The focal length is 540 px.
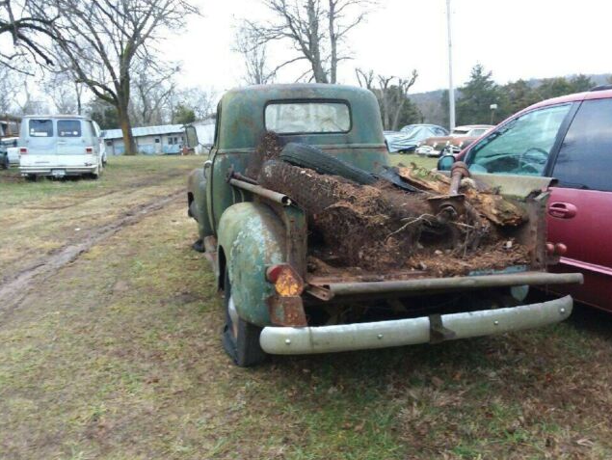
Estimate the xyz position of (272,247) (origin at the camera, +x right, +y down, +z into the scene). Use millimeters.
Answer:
(-188, 97, 2992)

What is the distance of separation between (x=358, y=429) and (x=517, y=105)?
176 ft

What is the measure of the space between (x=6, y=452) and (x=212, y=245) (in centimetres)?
260

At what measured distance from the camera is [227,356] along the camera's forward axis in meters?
3.75

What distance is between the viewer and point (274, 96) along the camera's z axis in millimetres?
4687

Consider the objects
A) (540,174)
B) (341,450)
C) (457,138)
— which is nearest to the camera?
(341,450)

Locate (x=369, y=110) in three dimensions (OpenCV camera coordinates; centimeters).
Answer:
(60, -112, 503)

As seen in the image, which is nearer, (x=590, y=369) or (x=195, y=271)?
(x=590, y=369)

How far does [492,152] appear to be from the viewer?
480 cm

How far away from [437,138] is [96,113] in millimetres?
49113

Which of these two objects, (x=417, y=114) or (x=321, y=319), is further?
(x=417, y=114)

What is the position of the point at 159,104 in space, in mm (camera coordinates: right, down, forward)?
(-21471, -18364, 78564)

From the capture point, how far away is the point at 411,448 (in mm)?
2696

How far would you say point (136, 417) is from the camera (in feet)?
9.93

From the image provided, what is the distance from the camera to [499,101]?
2141 inches

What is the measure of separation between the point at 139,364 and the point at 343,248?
1662mm

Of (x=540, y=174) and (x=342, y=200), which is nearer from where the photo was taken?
(x=342, y=200)

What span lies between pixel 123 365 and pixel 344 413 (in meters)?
1.57

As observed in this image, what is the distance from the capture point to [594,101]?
379 centimetres

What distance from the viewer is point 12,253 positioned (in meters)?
6.81

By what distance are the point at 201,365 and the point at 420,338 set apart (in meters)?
1.60

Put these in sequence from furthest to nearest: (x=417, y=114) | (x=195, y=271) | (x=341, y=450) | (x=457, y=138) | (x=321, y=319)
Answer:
(x=417, y=114) → (x=457, y=138) → (x=195, y=271) → (x=321, y=319) → (x=341, y=450)

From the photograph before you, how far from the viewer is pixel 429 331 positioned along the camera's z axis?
2.76m
